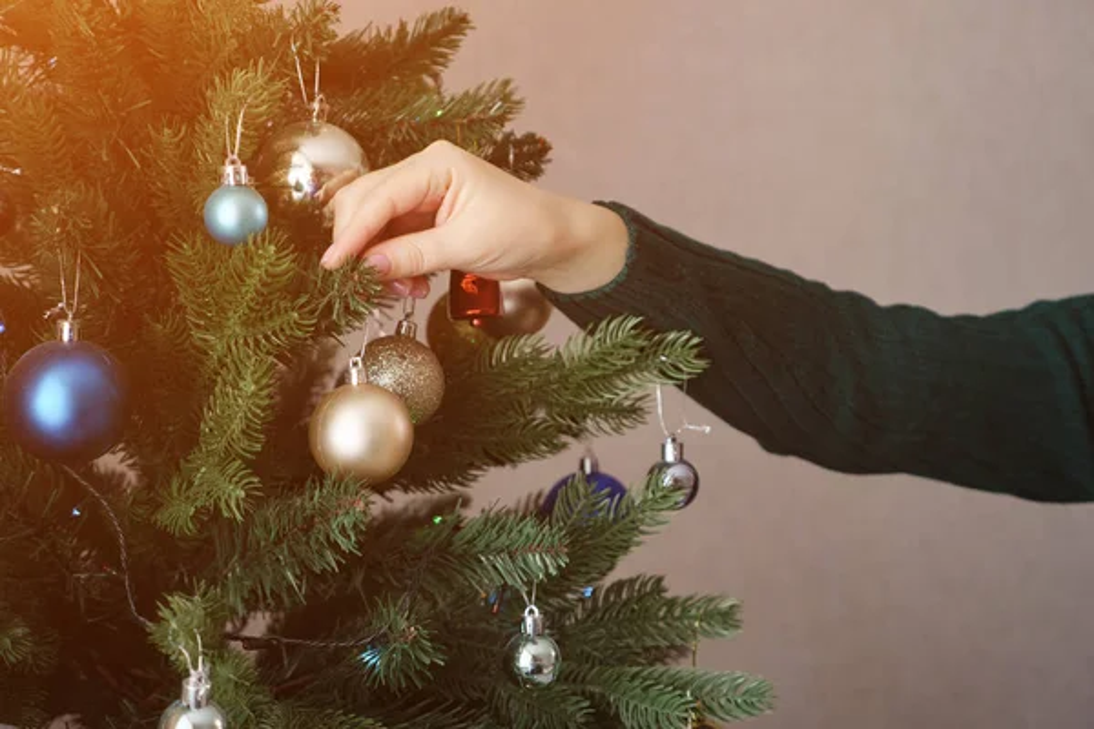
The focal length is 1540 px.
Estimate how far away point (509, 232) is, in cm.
82.4
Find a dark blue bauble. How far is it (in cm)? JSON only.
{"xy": [593, 482], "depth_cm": 101.7}
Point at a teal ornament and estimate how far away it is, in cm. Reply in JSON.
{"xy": [236, 206], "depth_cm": 73.1}
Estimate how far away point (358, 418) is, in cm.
76.1
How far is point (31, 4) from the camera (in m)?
0.801
